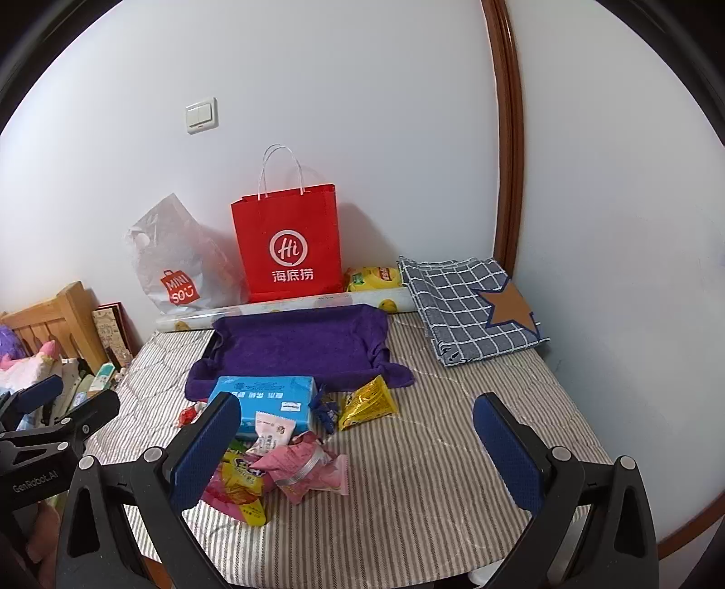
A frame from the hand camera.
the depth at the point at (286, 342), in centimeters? Its depth is about 54.7 cm.
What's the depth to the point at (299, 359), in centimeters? I'd estimate 50.5 cm.
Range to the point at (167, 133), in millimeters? It's roughly 491 mm from the lens.
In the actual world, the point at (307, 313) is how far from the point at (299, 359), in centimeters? Straight line: 12.0 cm.
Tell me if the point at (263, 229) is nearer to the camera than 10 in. No
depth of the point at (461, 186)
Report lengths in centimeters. About 65.5 cm.
